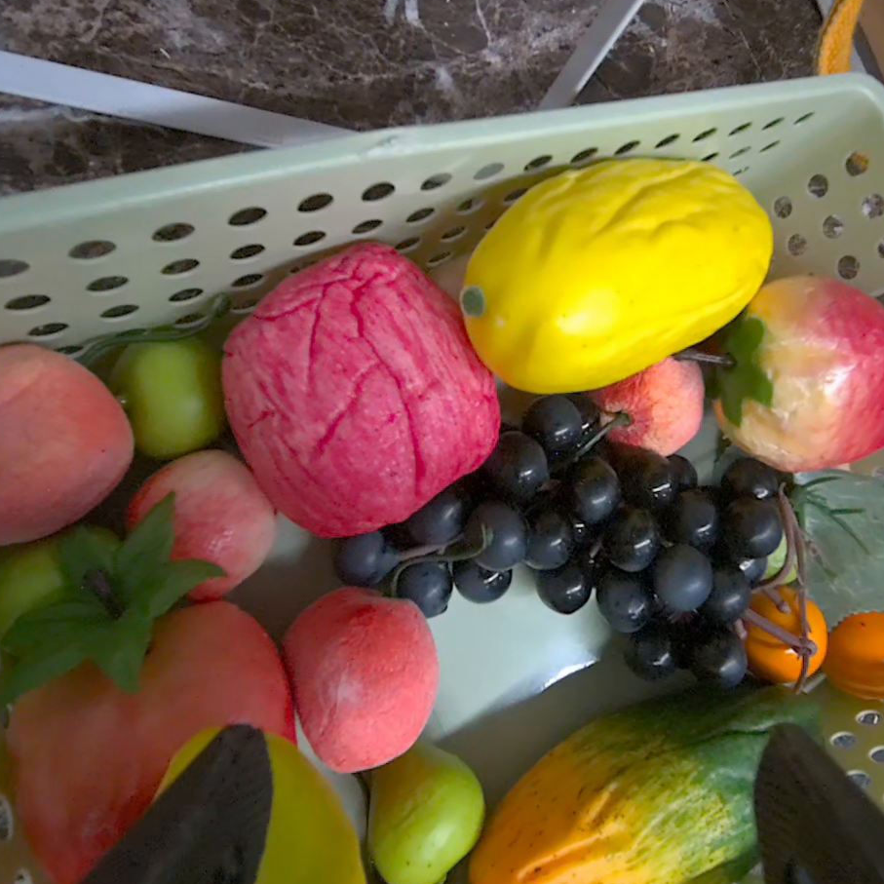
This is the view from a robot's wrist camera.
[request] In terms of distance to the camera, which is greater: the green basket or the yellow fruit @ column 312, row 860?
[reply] the green basket
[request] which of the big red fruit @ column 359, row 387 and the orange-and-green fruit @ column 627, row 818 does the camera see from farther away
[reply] the orange-and-green fruit
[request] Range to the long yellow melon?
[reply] 144mm
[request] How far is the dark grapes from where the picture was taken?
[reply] 198mm
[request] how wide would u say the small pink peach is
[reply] 35mm
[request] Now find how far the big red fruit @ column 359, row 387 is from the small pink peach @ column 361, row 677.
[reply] 66mm
